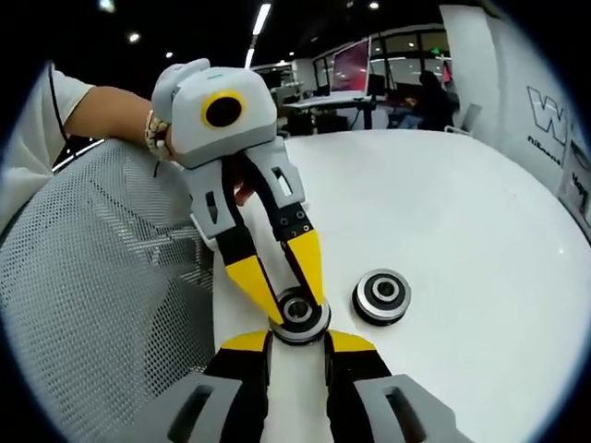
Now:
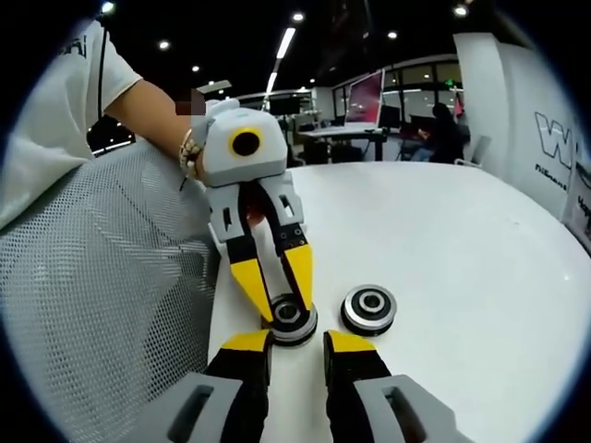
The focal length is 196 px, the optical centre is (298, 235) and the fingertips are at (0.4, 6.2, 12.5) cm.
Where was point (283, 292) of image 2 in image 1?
[290, 285]
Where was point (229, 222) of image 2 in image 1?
[215, 210]
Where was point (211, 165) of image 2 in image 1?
[184, 145]
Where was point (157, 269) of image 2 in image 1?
[148, 268]
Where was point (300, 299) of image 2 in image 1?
[310, 294]
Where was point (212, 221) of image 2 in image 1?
[195, 211]
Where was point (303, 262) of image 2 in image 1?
[310, 252]
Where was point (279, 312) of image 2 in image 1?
[288, 311]
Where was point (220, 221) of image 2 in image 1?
[203, 210]
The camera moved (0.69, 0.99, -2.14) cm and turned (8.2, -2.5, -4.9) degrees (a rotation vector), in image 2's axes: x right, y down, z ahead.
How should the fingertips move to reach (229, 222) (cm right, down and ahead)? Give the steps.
Same point in image 1: (215, 210)
Lens distortion: too large to triangulate
Estimated depth ≈ 15.4 cm
Right of the camera ≈ -5.6 cm
Down from the camera ≈ -1.1 cm
Offset = (right, down, depth) − fingertips = (-5.6, -1.1, 15.4) − (0.4, 6.2, 12.5) = (-6.0, -7.3, 2.9) cm
Between the fingers? no
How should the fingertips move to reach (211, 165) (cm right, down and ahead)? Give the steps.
Same point in image 1: (184, 145)
Lens distortion: too large to triangulate
Estimated depth ≈ 13.2 cm
Right of the camera ≈ -6.6 cm
Down from the camera ≈ -5.4 cm
Offset = (right, down, depth) − fingertips = (-6.6, -5.4, 13.2) − (0.4, 6.2, 12.5) = (-7.0, -11.6, 0.7) cm
Between the fingers? no
